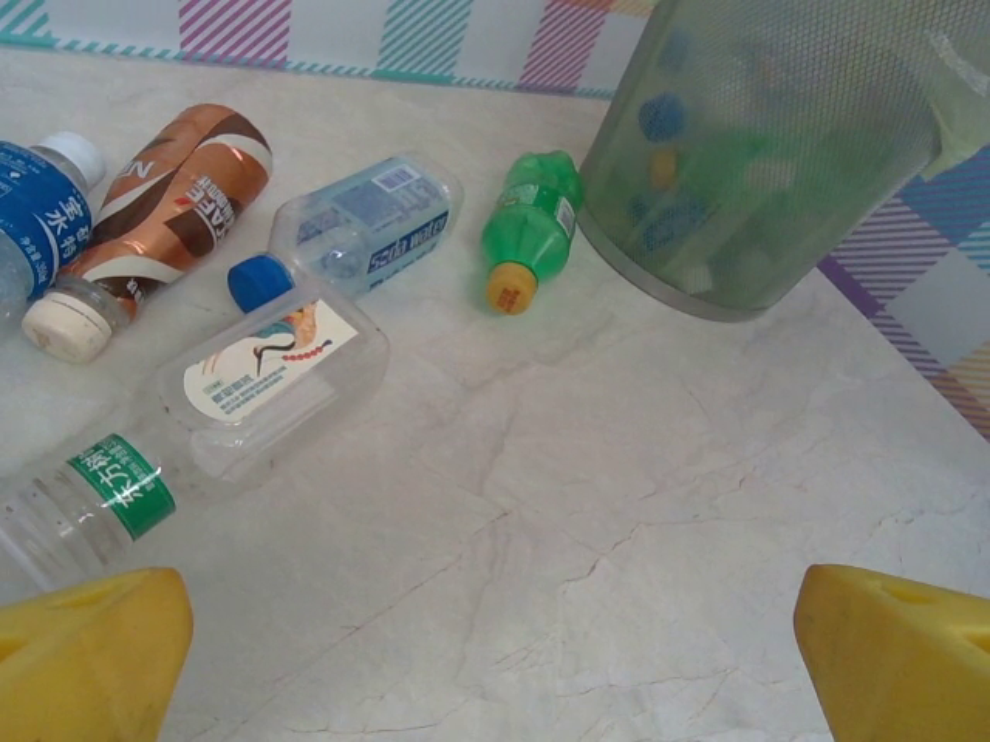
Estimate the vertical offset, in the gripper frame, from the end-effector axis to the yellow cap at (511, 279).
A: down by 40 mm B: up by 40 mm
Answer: A: down by 40 mm
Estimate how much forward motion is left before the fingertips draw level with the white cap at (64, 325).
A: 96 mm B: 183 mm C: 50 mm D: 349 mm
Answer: B: 183 mm
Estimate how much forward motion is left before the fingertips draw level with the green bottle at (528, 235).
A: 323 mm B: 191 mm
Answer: A: 323 mm
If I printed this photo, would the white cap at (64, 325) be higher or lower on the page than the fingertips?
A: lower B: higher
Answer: B: higher
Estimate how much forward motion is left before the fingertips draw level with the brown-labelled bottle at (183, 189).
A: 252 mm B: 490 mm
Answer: A: 252 mm
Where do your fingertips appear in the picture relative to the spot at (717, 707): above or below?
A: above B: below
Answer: A: above
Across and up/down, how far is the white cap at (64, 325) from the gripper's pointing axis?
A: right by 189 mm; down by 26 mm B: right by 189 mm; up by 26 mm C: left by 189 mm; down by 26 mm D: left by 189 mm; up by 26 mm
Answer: C: left by 189 mm; down by 26 mm
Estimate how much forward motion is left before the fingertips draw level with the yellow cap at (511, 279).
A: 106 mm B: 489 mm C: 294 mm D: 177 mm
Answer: C: 294 mm
